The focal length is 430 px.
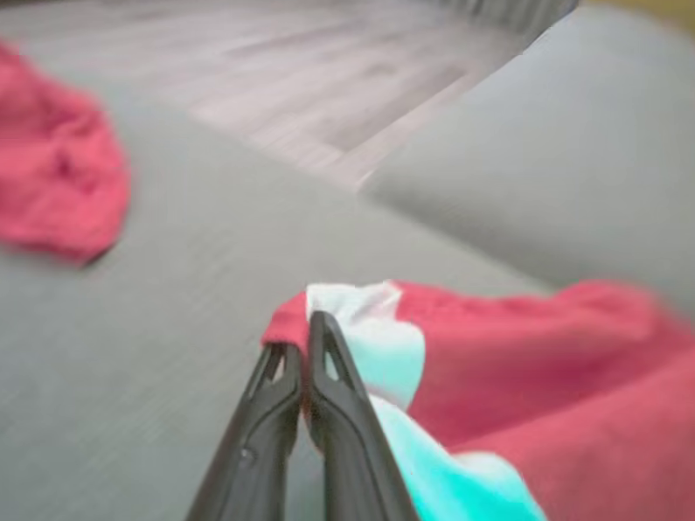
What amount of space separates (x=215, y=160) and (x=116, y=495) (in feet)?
0.860

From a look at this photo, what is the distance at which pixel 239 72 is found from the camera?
152.8 cm

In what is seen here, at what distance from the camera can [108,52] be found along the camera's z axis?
4.776 ft

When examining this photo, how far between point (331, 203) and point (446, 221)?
180 millimetres

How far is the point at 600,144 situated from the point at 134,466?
2.071 feet

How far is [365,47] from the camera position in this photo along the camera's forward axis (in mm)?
2050

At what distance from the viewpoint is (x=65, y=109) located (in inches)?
11.31

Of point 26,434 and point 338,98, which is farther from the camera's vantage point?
point 338,98

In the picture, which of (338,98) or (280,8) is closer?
(338,98)

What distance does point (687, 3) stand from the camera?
6.686ft

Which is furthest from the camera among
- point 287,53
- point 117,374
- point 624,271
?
point 287,53

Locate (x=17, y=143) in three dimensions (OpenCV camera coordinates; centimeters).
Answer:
(-21.6, -7.8, 26.4)

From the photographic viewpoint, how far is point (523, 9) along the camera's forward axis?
3091mm

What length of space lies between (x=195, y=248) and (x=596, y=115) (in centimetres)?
65.5

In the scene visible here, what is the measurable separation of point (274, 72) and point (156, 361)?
1590 mm

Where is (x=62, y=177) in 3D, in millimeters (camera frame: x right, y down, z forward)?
(-184, -54, 264)

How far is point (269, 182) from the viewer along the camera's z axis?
1.105ft

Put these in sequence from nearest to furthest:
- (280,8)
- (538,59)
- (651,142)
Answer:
1. (651,142)
2. (538,59)
3. (280,8)

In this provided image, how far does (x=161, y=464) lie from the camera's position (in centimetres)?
15.4

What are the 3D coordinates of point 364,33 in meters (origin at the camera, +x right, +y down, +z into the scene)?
(0.079, -1.119, 2.234)

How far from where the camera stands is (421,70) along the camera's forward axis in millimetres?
1965

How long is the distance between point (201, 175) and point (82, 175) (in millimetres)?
82

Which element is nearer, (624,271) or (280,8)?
(624,271)
